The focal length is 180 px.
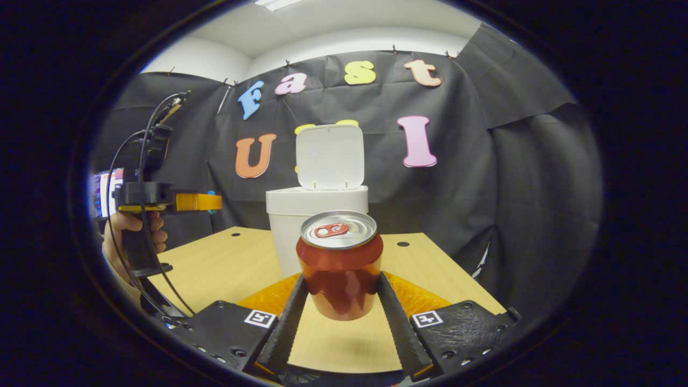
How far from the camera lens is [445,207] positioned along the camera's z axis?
0.737 metres

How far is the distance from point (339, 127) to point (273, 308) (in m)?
0.472

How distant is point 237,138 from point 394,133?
0.991 metres

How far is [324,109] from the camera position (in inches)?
32.53

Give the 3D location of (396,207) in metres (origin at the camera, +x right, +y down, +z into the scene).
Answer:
(0.242, 0.046, 0.797)

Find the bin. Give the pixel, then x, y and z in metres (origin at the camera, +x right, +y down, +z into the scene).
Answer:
(290, 207), at (-0.099, 0.016, 0.296)

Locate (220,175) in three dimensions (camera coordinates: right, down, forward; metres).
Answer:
(-0.860, -0.184, 0.930)

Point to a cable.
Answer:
[113, 163]

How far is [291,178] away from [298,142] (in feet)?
1.503

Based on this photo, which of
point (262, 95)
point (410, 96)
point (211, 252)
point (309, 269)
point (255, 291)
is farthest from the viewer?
point (262, 95)

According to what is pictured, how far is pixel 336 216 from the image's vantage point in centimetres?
12.4

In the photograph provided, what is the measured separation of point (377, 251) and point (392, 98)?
94.4 centimetres

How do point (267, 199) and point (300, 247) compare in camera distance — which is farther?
point (267, 199)

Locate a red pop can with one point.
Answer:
(339, 269)

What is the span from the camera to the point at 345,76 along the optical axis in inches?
31.13

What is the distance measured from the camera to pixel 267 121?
0.892 metres

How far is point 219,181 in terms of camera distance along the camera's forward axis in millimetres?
935

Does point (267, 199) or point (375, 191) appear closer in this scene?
point (267, 199)

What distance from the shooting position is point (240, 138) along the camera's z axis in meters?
0.918

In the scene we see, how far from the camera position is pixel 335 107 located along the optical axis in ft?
2.683

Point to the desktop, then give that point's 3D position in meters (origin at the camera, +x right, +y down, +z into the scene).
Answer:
(226, 264), at (-0.438, 0.271, 0.472)
